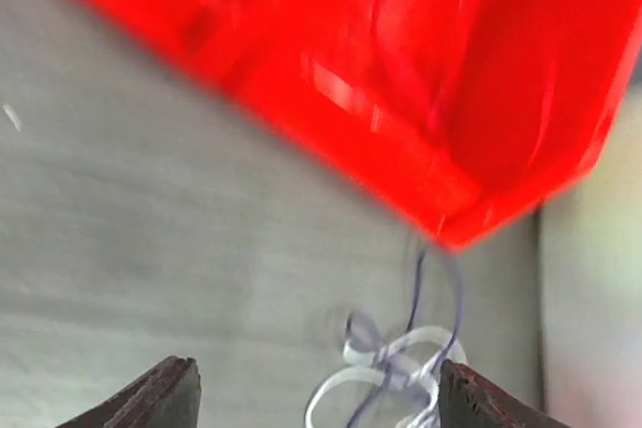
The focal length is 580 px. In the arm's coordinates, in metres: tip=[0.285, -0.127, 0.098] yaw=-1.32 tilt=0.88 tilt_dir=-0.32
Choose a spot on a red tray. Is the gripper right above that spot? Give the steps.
Red tray: pixel (455, 74)
Where the gripper would land: (194, 316)
Offset right in the image: about 0.126 m
Offset up in the image: about 0.101 m
Image right, in the arm's axes = (cos(yaw), sin(yaw)) = (cos(-1.32), sin(-1.32)) = (0.248, -0.969)
Image up, in the arm's axes = (-sin(yaw), cos(yaw)) = (0.969, 0.248)
Move = offset right * image right + offset up * image up = 0.126 * (0.248, -0.969) + 0.101 * (0.969, 0.248) = (0.129, -0.097) m
Target = tip + move = (0.285, -0.127) + (0.129, -0.097) = (0.414, -0.224) m
Length of the move = sqrt(0.129^2 + (-0.097)^2) = 0.161 m
Lined up (within 0.02 m)? 0.161 >= 0.02, so no
